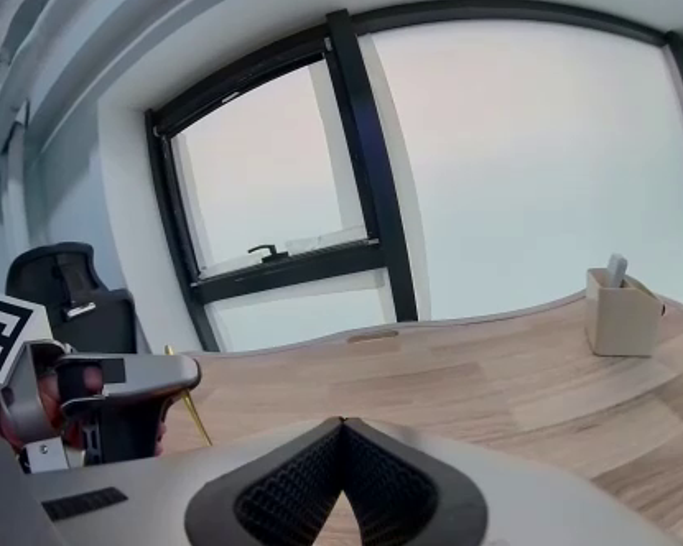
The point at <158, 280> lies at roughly 87.8 cm from the camera.
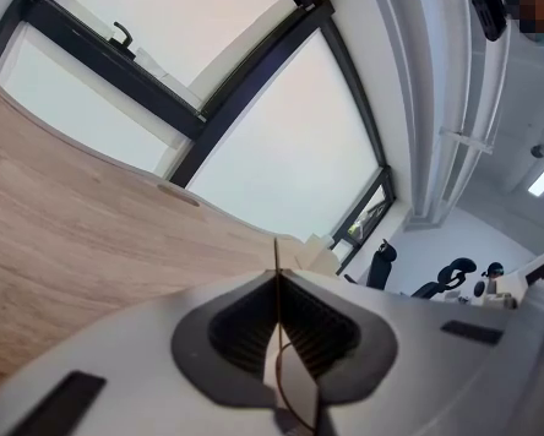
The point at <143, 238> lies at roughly 23.2 cm from the camera.
